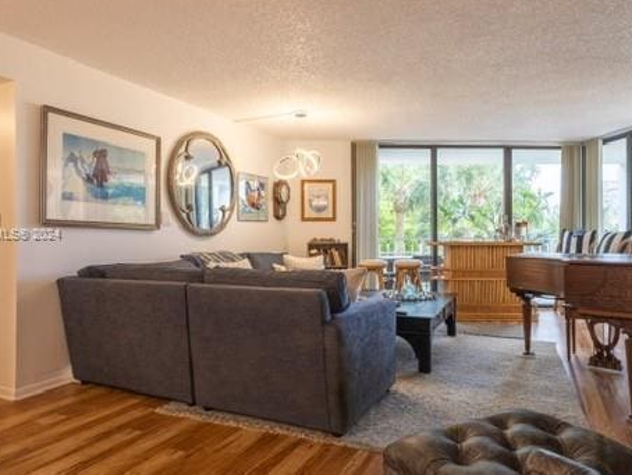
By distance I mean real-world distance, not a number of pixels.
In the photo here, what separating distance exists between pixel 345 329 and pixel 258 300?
1.63 feet

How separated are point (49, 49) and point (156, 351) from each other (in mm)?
2258

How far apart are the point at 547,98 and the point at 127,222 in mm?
4125

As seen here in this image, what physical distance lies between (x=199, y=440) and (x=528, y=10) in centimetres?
303

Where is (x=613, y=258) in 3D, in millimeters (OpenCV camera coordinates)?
(1938, 136, 3118)

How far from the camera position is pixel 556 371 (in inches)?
145

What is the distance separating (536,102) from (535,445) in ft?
13.5

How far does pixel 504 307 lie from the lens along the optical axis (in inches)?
225

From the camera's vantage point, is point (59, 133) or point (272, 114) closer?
point (59, 133)

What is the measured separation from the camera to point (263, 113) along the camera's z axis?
5233 mm

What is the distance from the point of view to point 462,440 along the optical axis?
5.57 feet

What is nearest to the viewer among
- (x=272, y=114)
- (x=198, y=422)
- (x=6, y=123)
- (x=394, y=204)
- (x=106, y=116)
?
(x=198, y=422)

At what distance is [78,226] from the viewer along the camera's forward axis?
11.8ft

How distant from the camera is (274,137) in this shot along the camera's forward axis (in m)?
6.53

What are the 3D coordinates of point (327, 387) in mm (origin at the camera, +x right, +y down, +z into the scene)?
(61, 780, 2473)

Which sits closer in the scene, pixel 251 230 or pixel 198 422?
pixel 198 422

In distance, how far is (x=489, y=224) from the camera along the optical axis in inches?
281

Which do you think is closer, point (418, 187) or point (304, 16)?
point (304, 16)

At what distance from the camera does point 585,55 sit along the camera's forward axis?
351cm

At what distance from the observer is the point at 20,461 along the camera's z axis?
226 cm

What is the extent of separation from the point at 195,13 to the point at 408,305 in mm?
2694

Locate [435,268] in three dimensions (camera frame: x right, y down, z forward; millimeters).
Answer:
(1621, 418, 6504)

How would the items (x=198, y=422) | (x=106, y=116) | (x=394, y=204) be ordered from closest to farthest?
(x=198, y=422), (x=106, y=116), (x=394, y=204)
